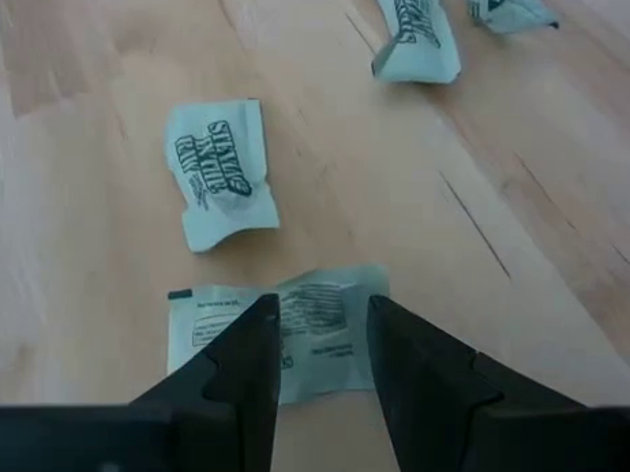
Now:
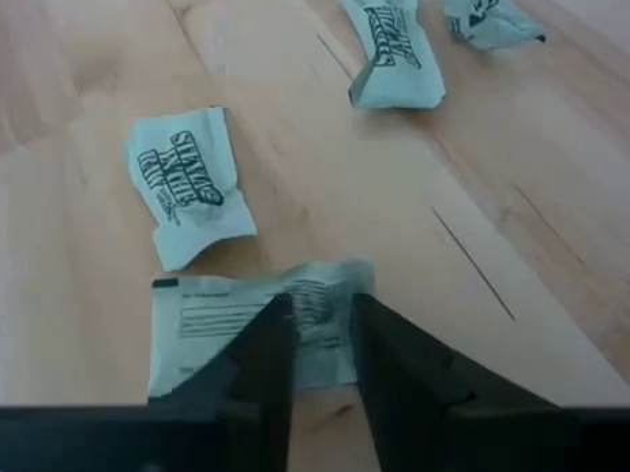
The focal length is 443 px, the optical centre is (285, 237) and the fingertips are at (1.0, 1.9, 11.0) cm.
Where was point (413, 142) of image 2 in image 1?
[429, 115]
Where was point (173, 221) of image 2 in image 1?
[202, 206]
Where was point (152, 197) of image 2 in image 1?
[184, 180]
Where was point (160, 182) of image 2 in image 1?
[193, 167]
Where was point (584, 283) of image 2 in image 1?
[573, 244]
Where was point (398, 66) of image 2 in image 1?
[419, 43]
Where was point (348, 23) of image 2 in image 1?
[374, 3]
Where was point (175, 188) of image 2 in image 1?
[207, 175]
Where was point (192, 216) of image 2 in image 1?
[221, 203]
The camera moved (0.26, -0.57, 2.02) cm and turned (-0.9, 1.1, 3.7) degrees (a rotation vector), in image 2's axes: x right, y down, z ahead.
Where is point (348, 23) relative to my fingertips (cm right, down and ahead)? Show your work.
Match in image 1: (374, 3)
Lens distortion: too large to triangulate
Estimated depth ≈ 14.4 cm
Right of the camera = (x - centre x) * depth / focal length = (348 - 285) * 14.4 / 443 = 2.0 cm
Down from the camera = (y - centre y) * depth / focal length = (23 - 237) * 14.4 / 443 = -7.0 cm
From the fingertips = (right, down, depth) - fingertips = (2.0, -7.0, 14.4) - (1.0, 1.9, 11.0) = (1.0, -8.9, 3.4) cm
Would closing now pinch that exact spot? no
